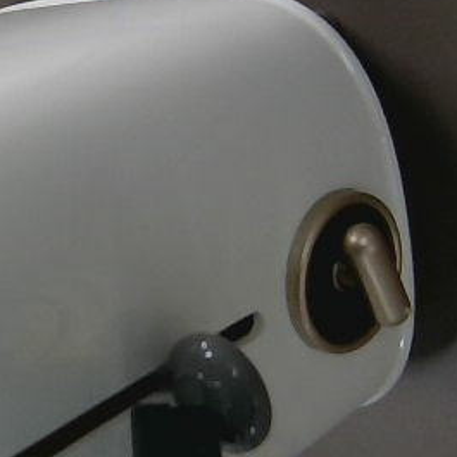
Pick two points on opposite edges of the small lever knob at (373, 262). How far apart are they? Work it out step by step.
Actual size ≈ 2.6 cm
Edges: (355, 224), (401, 321)
Size in the image = √((401 − 355)² + (321 − 224)²) = 107 px
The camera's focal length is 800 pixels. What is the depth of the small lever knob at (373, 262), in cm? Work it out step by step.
Distance from the camera = focal length × actual size / size in the image = 800 × 2.6 / 107 = 19.4 cm
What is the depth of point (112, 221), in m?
0.16
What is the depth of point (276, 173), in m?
0.18
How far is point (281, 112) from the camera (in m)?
0.19
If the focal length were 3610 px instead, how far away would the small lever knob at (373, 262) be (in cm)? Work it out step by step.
Distance from the camera = focal length × actual size / size in the image = 3610 × 2.6 / 107 = 87.7 cm
